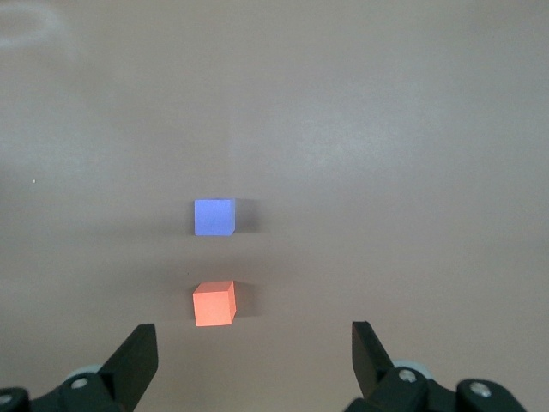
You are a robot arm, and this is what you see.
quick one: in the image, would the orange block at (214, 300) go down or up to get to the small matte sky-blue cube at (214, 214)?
up
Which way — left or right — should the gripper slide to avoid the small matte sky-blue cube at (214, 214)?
right
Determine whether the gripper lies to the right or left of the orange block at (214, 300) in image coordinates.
right
